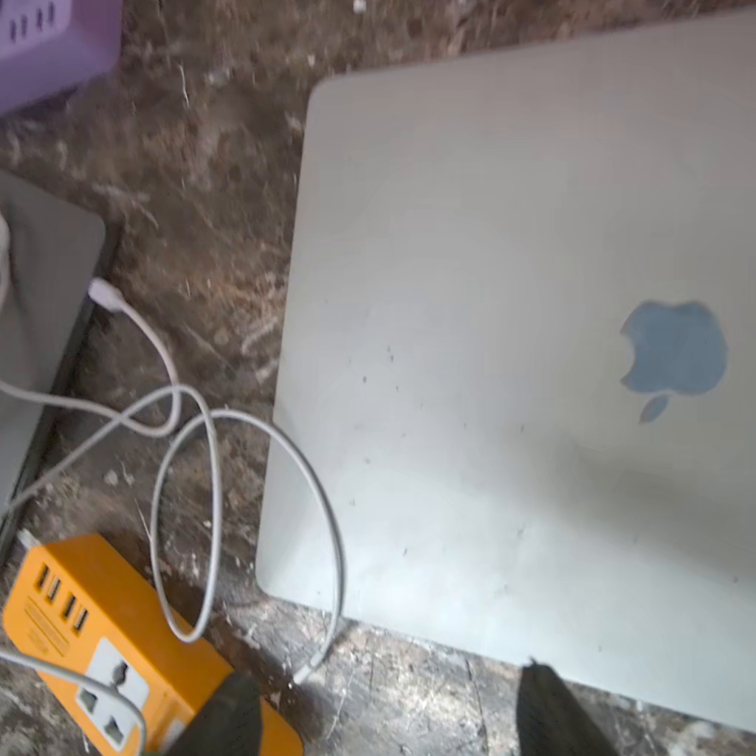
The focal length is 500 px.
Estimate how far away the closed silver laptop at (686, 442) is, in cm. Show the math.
Physical size ~ 21.0 cm
Endpoints: (686, 23), (686, 712)
Size in pixels = 712 - 23 = 689 px
Depth = focal length * physical size / size in pixels = 500 * 21.0 / 689 = 15.2 cm
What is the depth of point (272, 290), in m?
0.237
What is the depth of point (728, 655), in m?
0.151
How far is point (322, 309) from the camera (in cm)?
21.1
